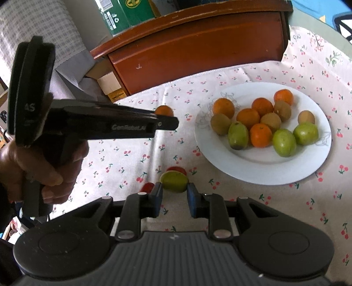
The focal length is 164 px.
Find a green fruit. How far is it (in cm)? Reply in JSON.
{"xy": [174, 181], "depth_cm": 13.6}
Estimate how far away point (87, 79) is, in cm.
50.0
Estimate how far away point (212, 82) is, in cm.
32.2
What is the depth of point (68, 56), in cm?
43.5
